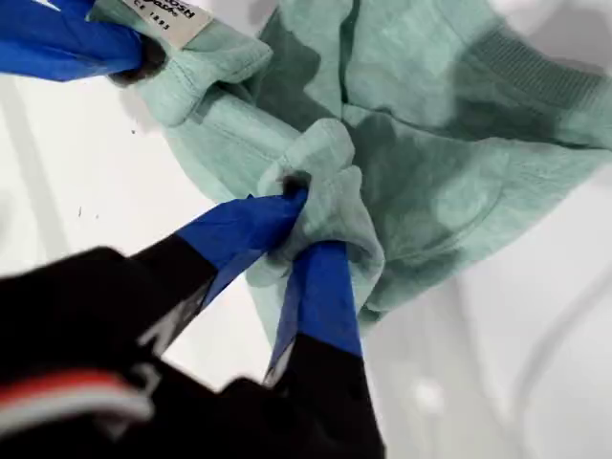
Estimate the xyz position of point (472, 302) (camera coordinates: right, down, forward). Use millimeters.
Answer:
(79, 34, 220)

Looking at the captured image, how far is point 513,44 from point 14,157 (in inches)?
15.25

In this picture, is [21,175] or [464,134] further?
[21,175]

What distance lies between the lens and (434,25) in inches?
7.97

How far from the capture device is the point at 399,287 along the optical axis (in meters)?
0.21

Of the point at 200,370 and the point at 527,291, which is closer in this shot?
the point at 527,291

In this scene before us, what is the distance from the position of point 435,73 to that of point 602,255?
0.333 feet

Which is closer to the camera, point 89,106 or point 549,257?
point 549,257

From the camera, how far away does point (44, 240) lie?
1.271ft

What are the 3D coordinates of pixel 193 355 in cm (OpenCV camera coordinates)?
(-7.2, 8.3, 31.1)

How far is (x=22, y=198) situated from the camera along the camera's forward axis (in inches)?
15.67

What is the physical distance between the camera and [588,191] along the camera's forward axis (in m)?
0.19

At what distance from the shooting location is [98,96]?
335mm

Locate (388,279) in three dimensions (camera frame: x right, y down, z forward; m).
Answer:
(0.039, 0.023, 0.211)

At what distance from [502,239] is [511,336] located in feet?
0.16

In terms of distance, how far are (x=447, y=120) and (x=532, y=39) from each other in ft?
0.15

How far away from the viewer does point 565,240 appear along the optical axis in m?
0.20

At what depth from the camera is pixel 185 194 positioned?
30.1 cm

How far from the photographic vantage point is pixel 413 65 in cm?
20.4

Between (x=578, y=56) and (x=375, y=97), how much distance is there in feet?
0.27
